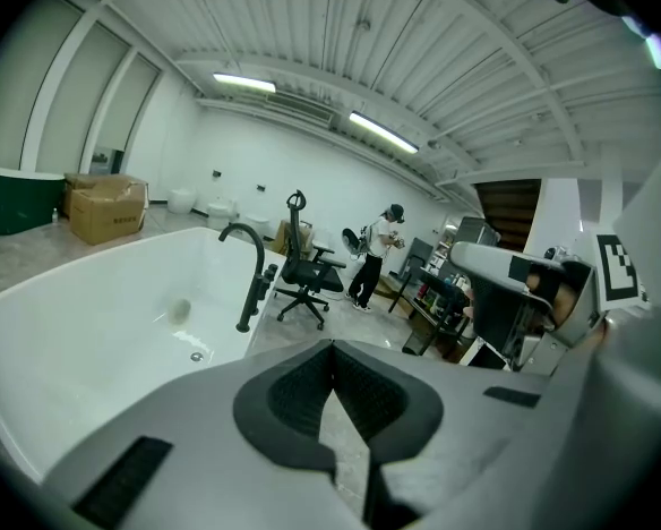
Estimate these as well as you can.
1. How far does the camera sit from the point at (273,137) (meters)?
Approximately 3.010 meters
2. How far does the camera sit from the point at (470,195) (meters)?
Approximately 3.013 meters
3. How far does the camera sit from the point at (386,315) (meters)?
Approximately 2.461 meters
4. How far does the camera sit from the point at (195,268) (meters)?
Approximately 1.052 meters
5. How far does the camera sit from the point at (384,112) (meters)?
Approximately 2.065 meters
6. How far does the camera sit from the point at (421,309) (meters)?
Approximately 2.131 meters
